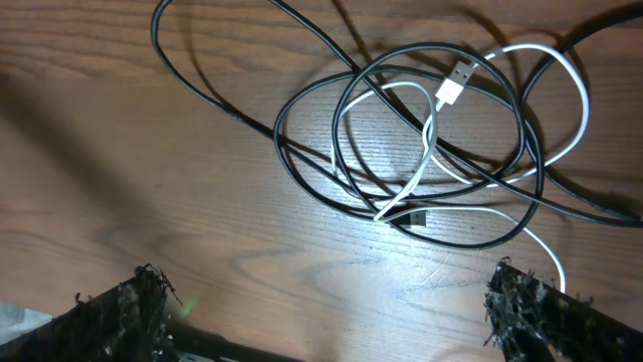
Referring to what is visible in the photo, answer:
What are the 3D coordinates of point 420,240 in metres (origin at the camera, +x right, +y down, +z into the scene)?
(0.092, 0.055, 0.295)

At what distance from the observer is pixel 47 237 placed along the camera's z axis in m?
0.51

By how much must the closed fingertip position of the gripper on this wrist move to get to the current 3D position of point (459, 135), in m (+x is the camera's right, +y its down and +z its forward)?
(0.105, -0.068, 0.146)

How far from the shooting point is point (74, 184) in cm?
42.2

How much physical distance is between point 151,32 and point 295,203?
0.19 meters

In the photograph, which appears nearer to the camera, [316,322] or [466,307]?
[466,307]

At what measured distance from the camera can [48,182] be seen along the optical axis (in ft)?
1.44

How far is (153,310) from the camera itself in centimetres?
9.0

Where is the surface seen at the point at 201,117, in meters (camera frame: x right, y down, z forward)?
(-0.110, -0.059, 0.307)

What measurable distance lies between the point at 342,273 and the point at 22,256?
59.4 centimetres

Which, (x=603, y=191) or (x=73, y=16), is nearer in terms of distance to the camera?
(x=603, y=191)

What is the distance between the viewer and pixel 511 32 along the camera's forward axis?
0.20m

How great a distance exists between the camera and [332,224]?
1.045ft

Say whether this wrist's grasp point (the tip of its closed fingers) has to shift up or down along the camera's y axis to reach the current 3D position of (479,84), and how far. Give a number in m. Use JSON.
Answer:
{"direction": "up", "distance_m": 0.099}

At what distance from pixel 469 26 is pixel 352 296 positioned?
10.90 inches

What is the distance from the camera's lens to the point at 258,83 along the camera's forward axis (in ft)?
0.89

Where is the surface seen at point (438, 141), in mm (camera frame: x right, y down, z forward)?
(91, -29, 248)

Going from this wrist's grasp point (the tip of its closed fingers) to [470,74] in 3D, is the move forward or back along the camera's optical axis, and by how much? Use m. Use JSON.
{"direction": "forward", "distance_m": 0.118}

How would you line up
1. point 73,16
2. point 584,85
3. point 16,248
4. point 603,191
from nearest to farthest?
point 584,85 < point 603,191 < point 73,16 < point 16,248

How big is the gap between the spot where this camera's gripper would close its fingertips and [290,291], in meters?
0.31

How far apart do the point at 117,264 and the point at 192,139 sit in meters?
0.29

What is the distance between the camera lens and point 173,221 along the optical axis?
0.39m

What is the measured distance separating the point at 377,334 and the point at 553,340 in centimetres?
33.5

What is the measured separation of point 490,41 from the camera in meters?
0.21

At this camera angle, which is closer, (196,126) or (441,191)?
(441,191)

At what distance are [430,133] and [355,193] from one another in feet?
0.27

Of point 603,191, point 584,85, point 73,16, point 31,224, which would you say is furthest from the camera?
point 31,224
